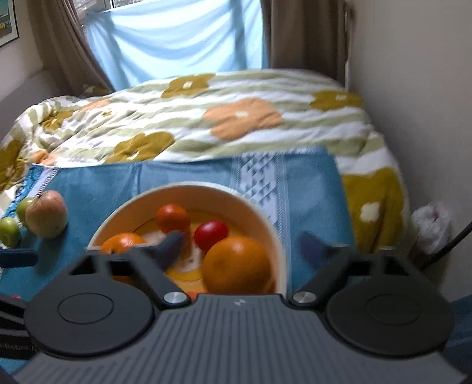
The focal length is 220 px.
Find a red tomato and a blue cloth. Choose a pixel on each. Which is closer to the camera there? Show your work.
Red tomato: pixel (210, 232), depth ~ 20.1 cm
Blue cloth: pixel (138, 43), depth ~ 125.2 cm
Comparison: 20.1 < 125.2
Answer: red tomato
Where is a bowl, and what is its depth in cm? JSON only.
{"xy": [207, 201], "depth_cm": 24.2}
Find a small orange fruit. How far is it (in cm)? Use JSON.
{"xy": [118, 243], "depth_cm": 16.3}
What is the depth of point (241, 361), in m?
0.04
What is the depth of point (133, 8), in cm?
105.2
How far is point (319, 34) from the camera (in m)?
1.05
